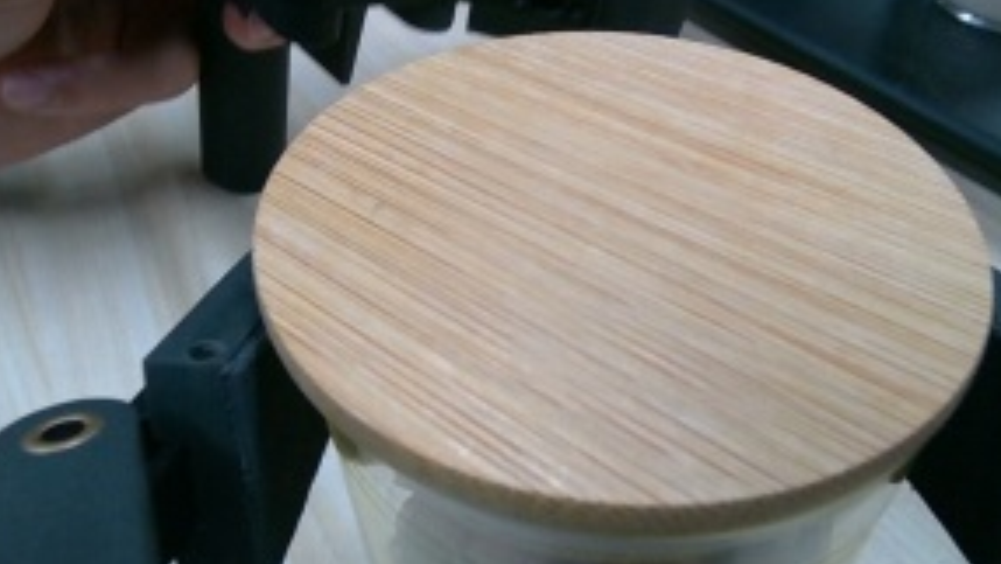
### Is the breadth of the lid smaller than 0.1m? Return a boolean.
True

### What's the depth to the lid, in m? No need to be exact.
0.06

